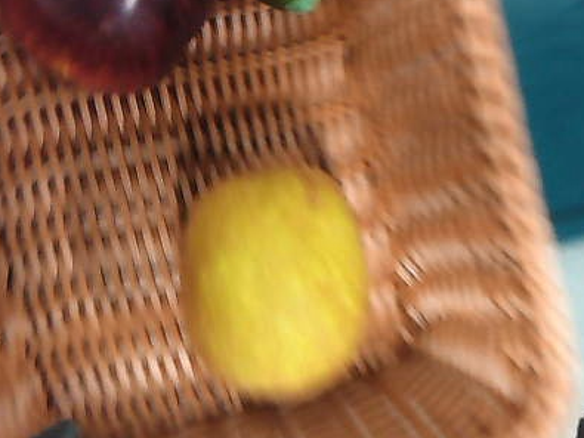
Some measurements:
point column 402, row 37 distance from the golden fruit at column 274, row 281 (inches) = 3.7
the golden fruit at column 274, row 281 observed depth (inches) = 7.5
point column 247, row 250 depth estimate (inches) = 7.5
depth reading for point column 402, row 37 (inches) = 8.8
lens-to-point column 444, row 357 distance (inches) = 9.1
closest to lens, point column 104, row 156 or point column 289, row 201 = point column 289, row 201
